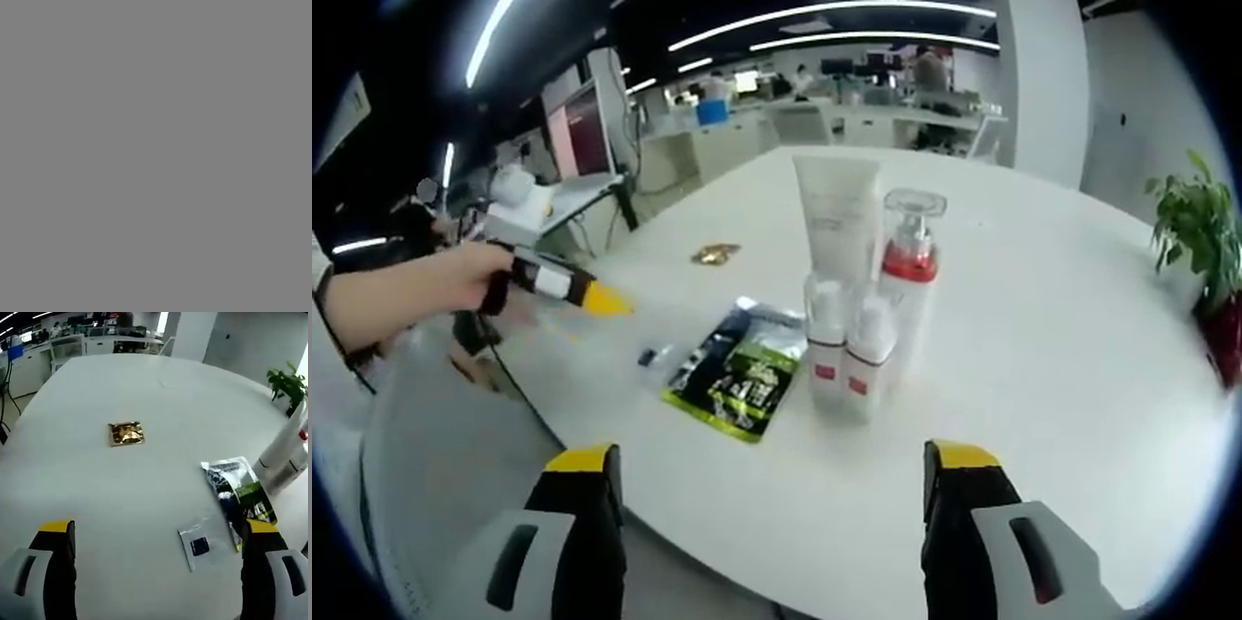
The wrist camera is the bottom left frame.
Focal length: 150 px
depth of the gold sachet at pixel x=126, y=433 = 27 centimeters.
the gold sachet at pixel x=126, y=433 width across = 6 centimeters.
